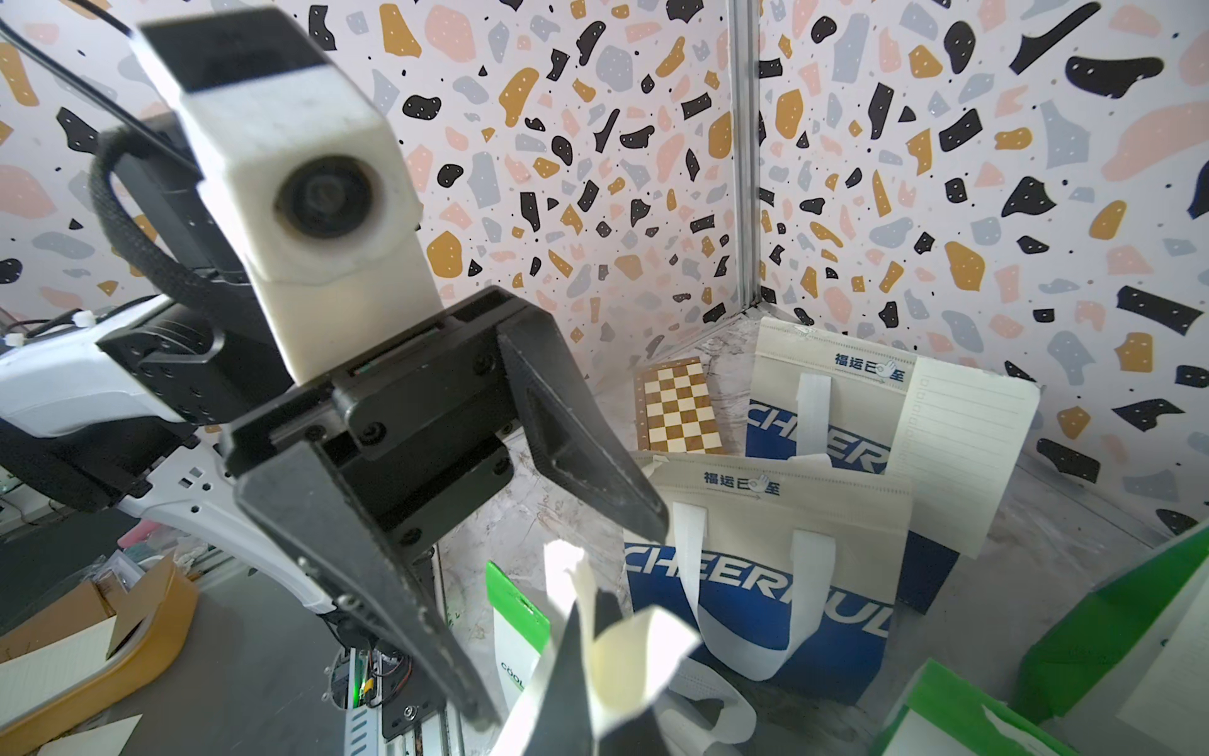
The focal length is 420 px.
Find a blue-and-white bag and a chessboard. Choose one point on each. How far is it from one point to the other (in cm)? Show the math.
Blue-and-white bag: pixel (791, 533), depth ~ 29.7 cm
Chessboard: pixel (677, 423), depth ~ 64.7 cm
Difference across the image ~ 3.7 cm
Depth difference = 64.7 - 29.7 = 35.0 cm
Distance = sqrt(difference across the image**2 + depth difference**2) = sqrt(3.7**2 + 35.0**2) = 35.2 cm
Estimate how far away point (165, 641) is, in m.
0.583
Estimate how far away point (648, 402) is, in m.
0.696
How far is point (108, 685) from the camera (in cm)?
54.7
